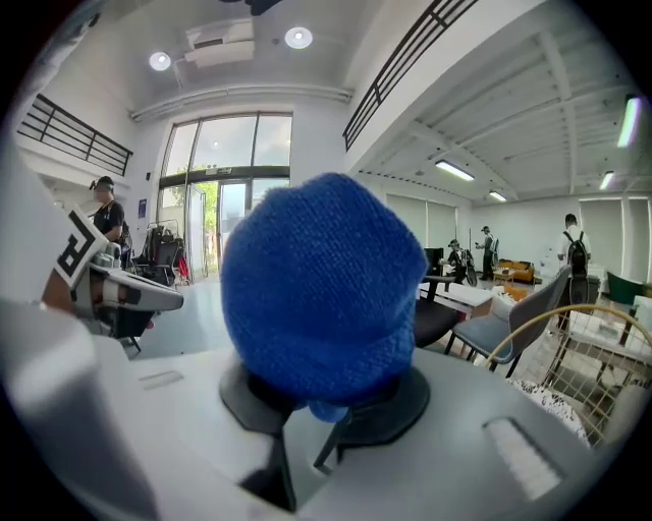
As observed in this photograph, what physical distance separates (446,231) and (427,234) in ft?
3.094

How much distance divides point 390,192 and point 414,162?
1069 millimetres

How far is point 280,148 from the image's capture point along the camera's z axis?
3.183 metres

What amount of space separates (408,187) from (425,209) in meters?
0.907

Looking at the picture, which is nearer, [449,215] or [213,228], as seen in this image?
[213,228]

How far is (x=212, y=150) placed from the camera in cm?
283.1

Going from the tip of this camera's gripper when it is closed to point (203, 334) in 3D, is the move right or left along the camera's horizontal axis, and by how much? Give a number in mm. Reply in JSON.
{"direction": "left", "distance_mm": 1348}

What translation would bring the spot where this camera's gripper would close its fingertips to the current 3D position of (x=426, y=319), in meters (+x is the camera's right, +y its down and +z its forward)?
(0.550, 0.285, 0.635)

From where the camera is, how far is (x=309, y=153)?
3.115 metres

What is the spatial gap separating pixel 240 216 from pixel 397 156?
359.5 cm

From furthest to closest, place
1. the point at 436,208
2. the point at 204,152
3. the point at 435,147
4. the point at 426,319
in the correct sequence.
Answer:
1. the point at 436,208
2. the point at 204,152
3. the point at 435,147
4. the point at 426,319

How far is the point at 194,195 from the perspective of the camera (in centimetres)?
296.8

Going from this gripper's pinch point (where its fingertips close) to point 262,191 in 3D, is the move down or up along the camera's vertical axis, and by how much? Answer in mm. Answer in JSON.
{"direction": "up", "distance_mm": 1620}

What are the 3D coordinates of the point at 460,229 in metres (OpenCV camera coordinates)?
(4.655, -1.017, 4.399)

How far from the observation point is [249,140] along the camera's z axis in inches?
118.22

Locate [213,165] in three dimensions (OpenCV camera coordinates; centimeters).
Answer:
(-278.4, -225.5, 288.3)

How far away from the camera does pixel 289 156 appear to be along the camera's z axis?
10.171 feet

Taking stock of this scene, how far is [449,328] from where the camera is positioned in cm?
66.5

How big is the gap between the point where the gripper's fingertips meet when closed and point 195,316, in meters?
2.470

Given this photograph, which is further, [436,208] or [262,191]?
[436,208]

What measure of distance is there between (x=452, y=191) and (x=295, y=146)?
4.880 metres

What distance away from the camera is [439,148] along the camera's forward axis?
2.004m

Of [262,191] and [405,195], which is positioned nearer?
[262,191]

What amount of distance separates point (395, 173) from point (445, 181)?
1559 millimetres

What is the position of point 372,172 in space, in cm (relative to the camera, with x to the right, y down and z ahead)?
(105.5, -207.2, 336.3)

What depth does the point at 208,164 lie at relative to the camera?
285.0cm

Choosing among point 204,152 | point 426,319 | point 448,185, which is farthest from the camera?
point 448,185
